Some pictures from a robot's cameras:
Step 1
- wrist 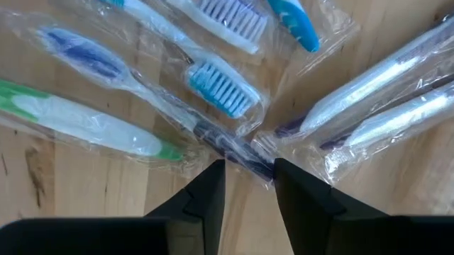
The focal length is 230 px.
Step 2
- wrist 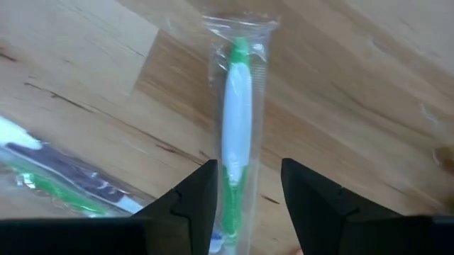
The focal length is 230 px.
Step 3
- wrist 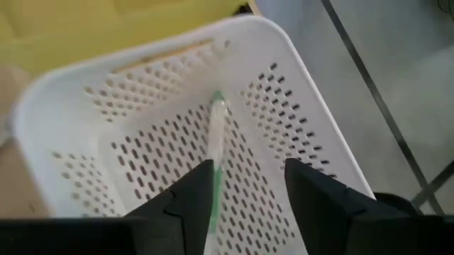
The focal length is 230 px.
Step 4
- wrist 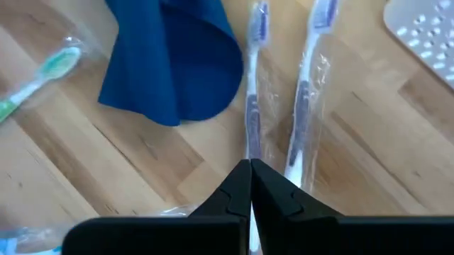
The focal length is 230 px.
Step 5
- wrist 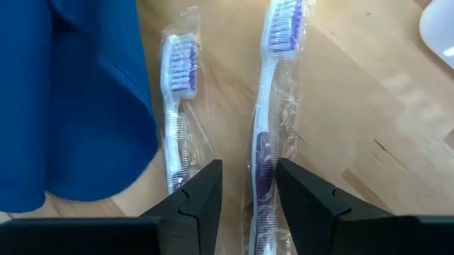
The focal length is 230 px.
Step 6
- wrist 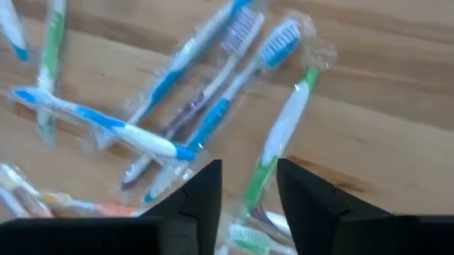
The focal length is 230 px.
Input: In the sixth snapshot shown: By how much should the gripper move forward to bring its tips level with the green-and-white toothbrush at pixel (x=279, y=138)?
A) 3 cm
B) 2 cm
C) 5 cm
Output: C
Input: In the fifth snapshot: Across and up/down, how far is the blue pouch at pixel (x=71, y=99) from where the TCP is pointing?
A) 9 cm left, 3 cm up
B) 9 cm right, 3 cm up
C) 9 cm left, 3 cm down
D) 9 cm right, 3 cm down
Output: A
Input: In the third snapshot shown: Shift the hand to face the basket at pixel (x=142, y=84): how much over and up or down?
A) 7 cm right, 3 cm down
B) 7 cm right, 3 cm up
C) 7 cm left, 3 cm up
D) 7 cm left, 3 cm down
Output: C
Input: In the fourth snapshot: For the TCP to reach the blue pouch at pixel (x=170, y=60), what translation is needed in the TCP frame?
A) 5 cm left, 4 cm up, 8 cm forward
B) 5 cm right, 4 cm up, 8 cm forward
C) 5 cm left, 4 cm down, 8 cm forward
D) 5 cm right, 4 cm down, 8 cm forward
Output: A
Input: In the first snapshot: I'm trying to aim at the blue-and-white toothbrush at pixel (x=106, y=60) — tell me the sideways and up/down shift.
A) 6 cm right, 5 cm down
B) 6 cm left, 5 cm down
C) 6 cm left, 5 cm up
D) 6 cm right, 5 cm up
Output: C
